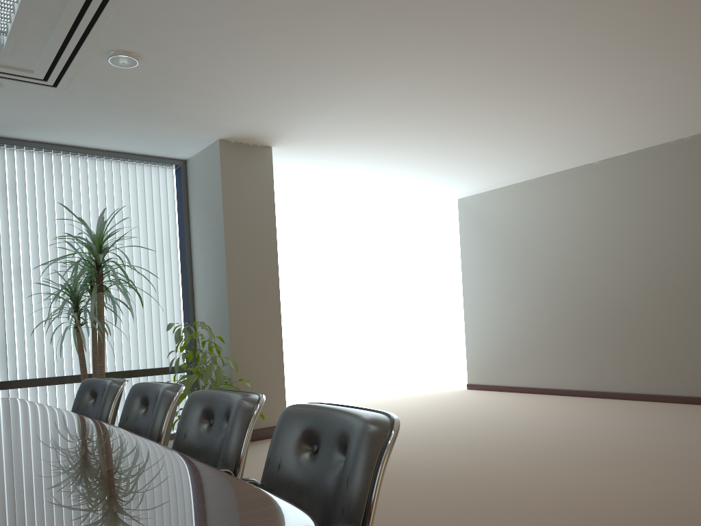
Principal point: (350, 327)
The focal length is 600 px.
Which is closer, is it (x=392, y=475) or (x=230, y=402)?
(x=230, y=402)

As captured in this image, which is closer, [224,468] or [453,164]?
[224,468]

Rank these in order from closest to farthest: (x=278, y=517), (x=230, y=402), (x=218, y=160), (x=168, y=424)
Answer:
(x=278, y=517) → (x=230, y=402) → (x=168, y=424) → (x=218, y=160)

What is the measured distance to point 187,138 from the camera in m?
5.92

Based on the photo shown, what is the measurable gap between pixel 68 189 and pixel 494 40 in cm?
428

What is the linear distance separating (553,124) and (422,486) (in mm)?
4057

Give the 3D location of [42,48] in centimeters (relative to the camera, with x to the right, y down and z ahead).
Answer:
(-202, -183, 397)

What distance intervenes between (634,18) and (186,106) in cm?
346

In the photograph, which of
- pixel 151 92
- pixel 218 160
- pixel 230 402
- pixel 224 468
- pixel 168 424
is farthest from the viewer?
pixel 218 160

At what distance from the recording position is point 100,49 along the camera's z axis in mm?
4021

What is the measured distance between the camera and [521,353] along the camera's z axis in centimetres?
879

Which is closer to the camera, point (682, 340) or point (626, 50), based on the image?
point (626, 50)

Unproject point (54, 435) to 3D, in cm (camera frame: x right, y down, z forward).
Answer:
(-115, 42, 234)

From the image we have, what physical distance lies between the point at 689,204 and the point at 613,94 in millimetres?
2225

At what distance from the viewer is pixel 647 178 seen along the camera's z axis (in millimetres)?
7222

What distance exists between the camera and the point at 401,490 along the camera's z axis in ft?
13.2

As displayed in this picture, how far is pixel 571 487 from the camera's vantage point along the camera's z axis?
3.88 meters

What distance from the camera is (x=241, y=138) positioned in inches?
237

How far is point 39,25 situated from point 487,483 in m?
4.06

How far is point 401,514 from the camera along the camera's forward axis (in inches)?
138

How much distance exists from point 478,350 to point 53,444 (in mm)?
7917

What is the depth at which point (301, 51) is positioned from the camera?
4.21 meters

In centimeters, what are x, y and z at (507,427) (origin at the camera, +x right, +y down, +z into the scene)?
(159, 101, 610)
